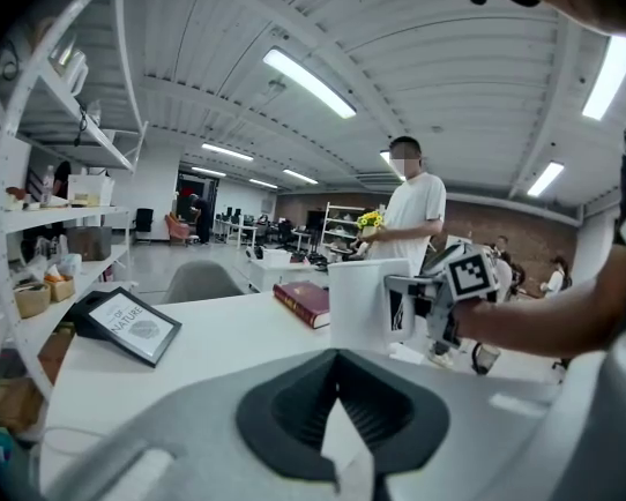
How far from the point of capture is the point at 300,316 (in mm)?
540

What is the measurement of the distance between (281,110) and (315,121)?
2.019 ft

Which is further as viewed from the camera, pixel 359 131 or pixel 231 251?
pixel 231 251

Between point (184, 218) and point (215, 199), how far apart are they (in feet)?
3.739

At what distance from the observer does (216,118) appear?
2.805 m

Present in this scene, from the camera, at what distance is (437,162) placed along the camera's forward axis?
9.185ft

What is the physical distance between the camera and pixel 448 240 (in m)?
3.380

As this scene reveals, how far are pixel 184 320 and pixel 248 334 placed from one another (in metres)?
0.196

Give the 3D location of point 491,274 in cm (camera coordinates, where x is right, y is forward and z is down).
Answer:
(24.9, 17.2, 2.9)

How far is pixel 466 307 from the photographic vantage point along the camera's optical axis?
197 mm

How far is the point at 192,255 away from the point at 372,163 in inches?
185.78

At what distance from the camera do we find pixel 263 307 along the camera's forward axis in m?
0.587

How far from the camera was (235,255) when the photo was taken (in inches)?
166.93

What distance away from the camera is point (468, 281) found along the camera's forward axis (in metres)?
0.192

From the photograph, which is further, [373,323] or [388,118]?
[388,118]

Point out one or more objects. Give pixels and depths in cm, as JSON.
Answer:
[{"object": "kettle", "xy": [363, 306], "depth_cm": 32.0}]

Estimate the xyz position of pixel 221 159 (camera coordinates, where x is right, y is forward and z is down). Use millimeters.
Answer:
(-2941, 5005, -2896)

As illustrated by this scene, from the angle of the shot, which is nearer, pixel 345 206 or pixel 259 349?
pixel 259 349
